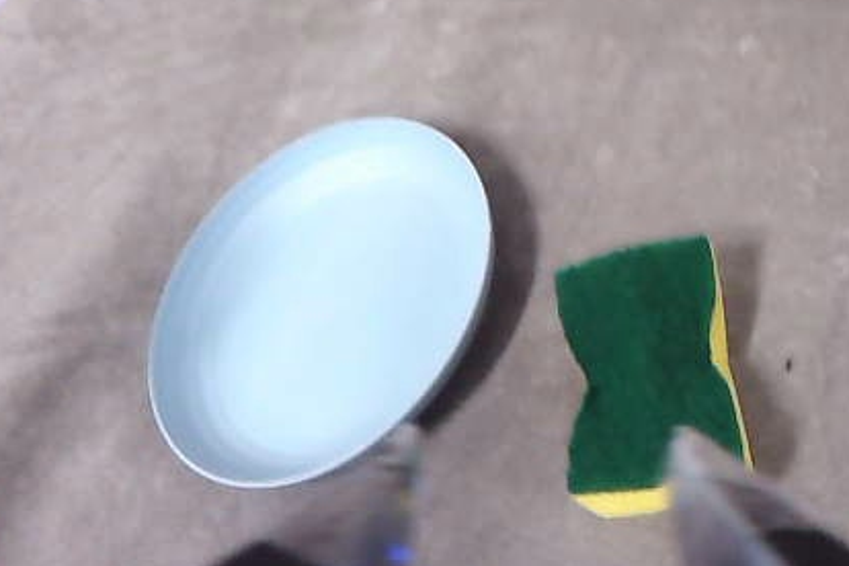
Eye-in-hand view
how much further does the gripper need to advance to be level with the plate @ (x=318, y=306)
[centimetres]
I'd say 32.8 centimetres.

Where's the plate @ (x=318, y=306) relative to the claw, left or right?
I'm going with left.

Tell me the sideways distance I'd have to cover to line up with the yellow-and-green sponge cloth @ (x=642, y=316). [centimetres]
Should be 3.8 centimetres right.

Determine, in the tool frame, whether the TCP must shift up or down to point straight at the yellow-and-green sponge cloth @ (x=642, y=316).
Shift down.

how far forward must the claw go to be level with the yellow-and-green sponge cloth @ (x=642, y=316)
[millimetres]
About 216 millimetres.

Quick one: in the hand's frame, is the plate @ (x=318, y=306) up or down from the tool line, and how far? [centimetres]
You'd move 11.5 centimetres down.

